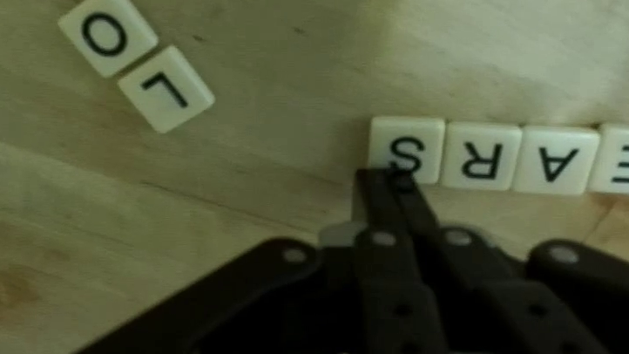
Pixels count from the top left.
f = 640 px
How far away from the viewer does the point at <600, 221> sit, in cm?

18.3

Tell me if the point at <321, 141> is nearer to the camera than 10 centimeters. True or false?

false

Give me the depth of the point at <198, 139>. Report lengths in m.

0.175

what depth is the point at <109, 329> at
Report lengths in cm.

21.9

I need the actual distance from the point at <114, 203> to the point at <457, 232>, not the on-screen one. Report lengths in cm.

10.5

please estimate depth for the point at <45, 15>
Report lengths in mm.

156

